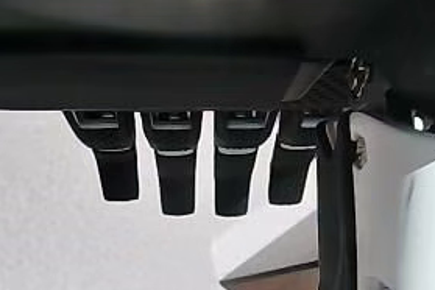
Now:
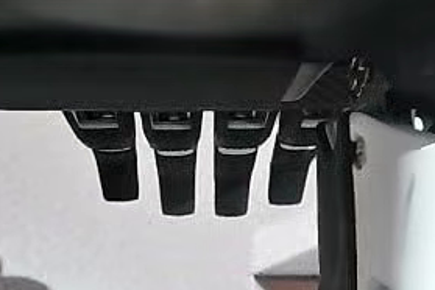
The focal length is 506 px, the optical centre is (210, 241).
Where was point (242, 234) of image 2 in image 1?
[201, 245]
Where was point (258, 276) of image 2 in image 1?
[224, 282]
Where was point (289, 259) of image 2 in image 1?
[250, 260]
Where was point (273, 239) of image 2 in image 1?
[231, 244]
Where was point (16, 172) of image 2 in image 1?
out of view
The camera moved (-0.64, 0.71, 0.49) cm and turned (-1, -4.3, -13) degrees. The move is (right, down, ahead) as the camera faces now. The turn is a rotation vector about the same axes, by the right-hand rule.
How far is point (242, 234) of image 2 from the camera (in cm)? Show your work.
Match in image 1: (201, 245)
Lens distortion: small
Corrected for the turn = (201, 245) rotated by (1, 4.3, 13) degrees = (239, 238)
Parallax in y = 238 - 234 = 4 px, too small to triangulate
Depth by eye: about 67.4 cm
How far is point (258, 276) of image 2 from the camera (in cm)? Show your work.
Match in image 1: (224, 282)
Lens distortion: small
Corrected for the turn = (224, 282) rotated by (1, 4.3, 13) degrees = (253, 280)
Parallax in x = 253 - 258 = -5 px, too small to triangulate
Depth by eye: about 67.0 cm
